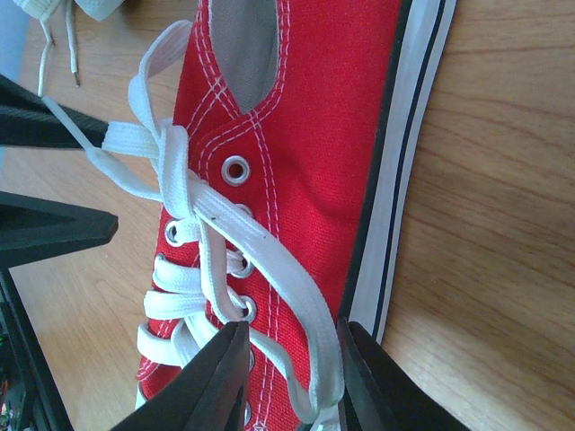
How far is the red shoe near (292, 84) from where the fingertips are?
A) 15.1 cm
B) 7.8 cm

B

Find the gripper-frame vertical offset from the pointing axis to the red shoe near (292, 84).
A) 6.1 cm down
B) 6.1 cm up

B

